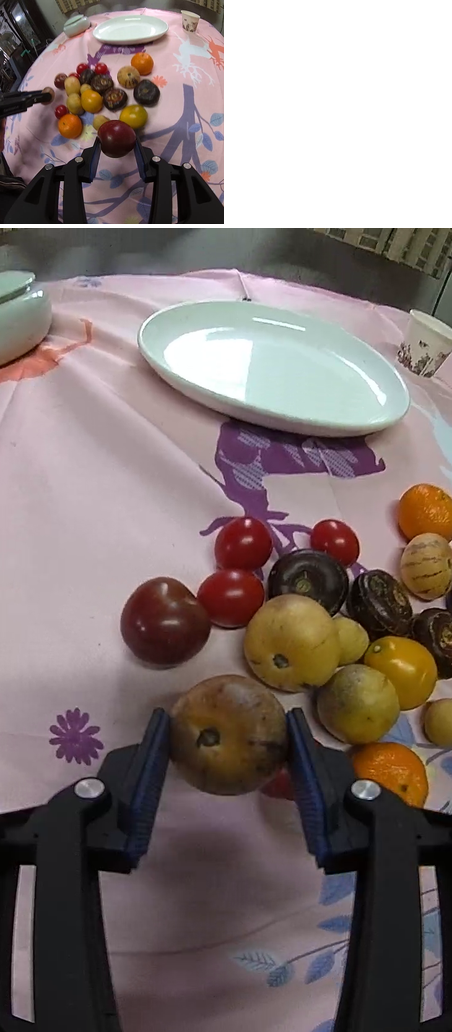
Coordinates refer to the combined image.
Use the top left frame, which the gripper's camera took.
the glossy dark red fruit seen at x=117, y=138 width (real) (cm): 4
